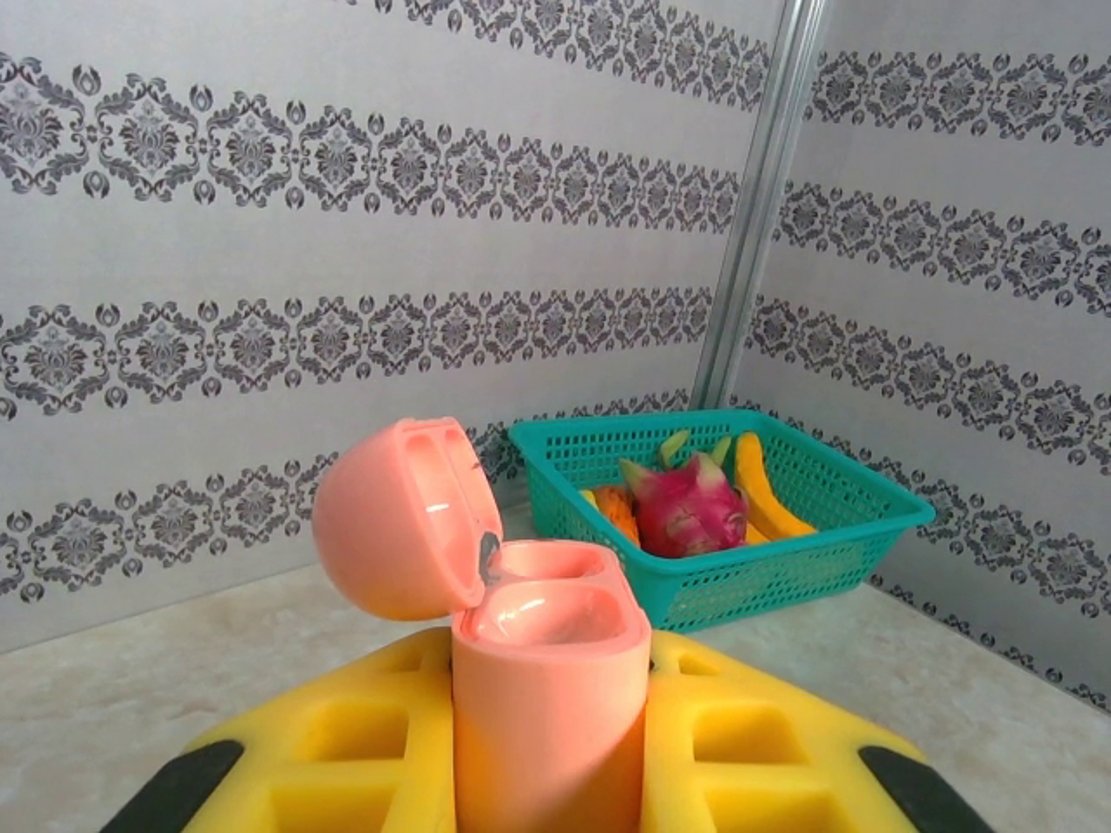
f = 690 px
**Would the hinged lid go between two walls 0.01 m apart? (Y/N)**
N.

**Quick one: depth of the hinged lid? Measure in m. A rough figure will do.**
0.08 m.

